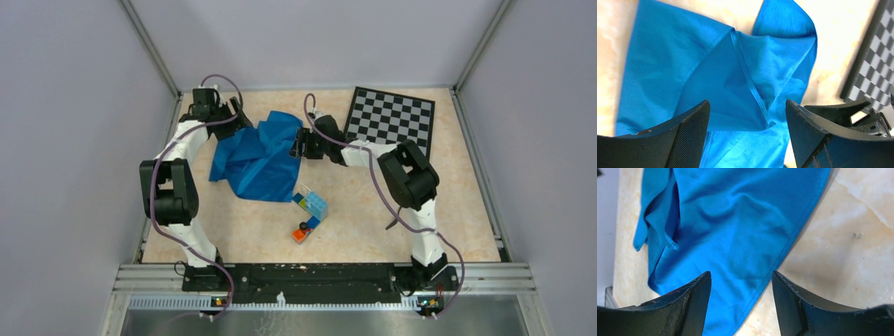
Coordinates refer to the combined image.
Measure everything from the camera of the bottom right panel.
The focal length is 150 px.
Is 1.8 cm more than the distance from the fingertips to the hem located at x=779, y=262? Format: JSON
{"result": false}
